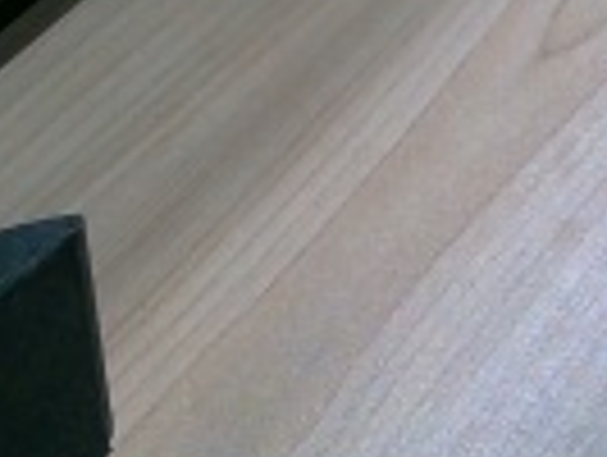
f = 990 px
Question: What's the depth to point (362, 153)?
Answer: 213 millimetres.

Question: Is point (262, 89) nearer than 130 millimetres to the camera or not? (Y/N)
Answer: N.

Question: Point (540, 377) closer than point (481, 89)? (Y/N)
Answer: Y.

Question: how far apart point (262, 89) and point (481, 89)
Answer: 55 millimetres.

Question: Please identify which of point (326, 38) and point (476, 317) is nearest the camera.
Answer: Point (476, 317).

